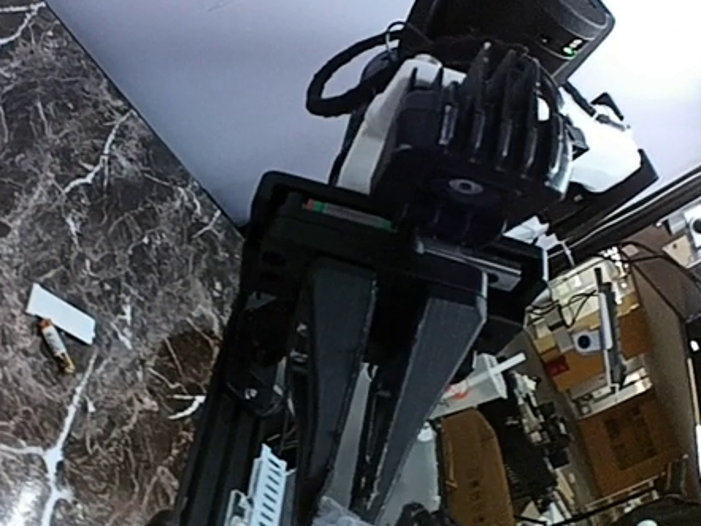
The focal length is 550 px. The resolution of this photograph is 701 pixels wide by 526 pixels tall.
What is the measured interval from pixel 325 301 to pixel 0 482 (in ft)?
0.88

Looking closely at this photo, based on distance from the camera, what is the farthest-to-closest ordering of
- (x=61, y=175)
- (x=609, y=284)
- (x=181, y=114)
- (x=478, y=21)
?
(x=609, y=284)
(x=181, y=114)
(x=61, y=175)
(x=478, y=21)

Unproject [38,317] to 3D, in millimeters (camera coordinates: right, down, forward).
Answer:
(-228, 42, 354)

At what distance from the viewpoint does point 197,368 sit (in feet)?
1.64

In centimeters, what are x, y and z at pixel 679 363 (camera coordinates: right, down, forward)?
(363.9, 110.7, 520.1)

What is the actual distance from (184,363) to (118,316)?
0.08m

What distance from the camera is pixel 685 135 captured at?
0.68 metres

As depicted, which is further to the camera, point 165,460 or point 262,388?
point 262,388

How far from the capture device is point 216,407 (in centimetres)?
49.7

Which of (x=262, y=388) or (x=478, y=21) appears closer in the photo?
(x=478, y=21)

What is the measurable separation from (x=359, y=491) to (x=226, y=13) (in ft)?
1.99

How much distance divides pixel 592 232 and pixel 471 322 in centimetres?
68.1

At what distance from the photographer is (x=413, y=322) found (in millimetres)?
160

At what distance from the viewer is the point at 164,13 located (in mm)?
599

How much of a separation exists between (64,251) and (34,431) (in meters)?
0.16

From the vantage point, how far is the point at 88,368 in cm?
37.8

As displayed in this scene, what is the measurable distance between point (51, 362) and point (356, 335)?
0.30m

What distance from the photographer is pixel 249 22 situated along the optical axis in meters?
0.61

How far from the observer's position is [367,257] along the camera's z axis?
0.16 meters

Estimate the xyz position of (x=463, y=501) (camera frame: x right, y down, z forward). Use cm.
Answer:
(47.6, 95.5, 203.2)

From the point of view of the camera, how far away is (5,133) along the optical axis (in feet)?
1.29

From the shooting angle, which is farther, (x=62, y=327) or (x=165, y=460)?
(x=165, y=460)

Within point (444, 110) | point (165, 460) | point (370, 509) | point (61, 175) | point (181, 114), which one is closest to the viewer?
point (444, 110)
